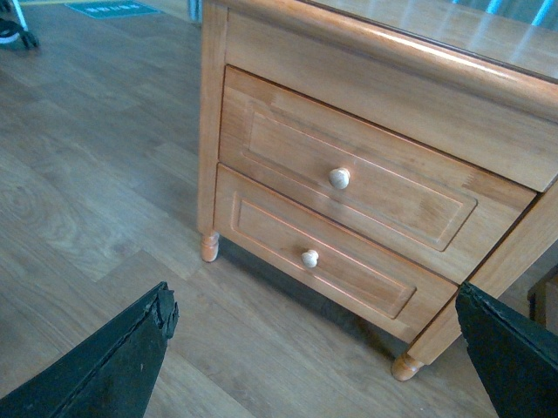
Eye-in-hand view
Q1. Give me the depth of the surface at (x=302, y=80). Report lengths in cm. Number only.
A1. 38.7

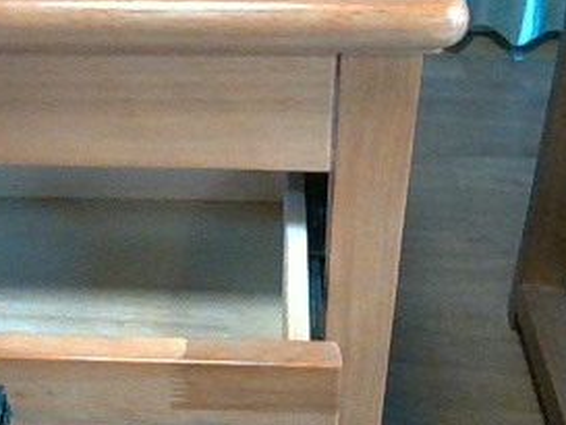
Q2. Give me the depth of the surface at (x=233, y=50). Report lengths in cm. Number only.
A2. 36.0

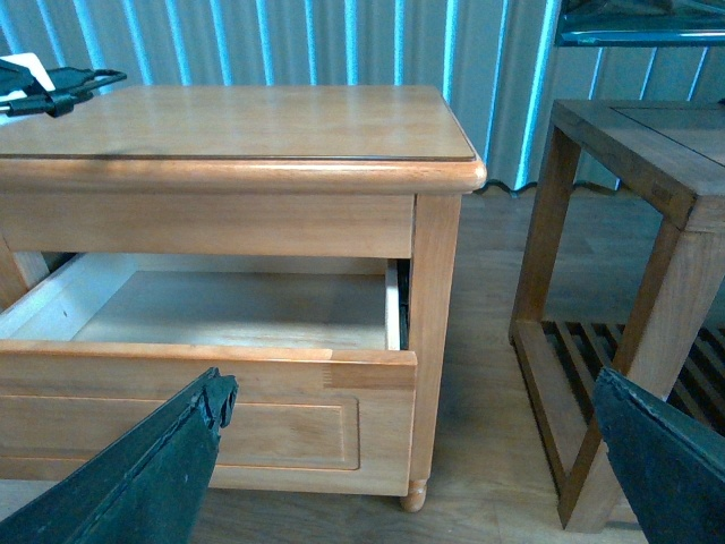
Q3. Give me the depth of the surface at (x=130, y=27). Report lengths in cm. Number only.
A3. 145.0

